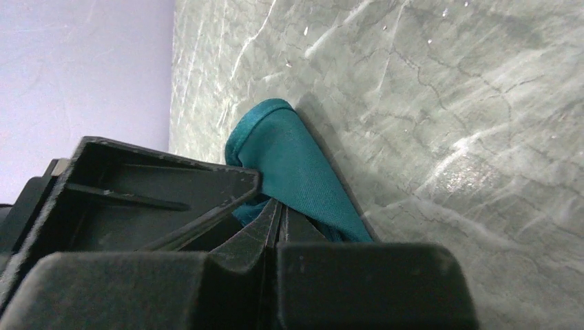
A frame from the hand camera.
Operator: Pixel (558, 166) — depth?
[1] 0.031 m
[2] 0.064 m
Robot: 2
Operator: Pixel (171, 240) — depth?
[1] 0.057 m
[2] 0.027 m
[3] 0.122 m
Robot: 3
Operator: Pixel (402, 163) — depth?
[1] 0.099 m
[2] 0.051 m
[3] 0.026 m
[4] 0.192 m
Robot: 1
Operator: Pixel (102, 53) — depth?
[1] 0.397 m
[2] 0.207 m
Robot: 1
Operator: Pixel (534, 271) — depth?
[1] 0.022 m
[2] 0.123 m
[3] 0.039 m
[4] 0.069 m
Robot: 4
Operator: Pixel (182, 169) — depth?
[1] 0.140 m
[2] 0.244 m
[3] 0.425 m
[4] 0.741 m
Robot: 1
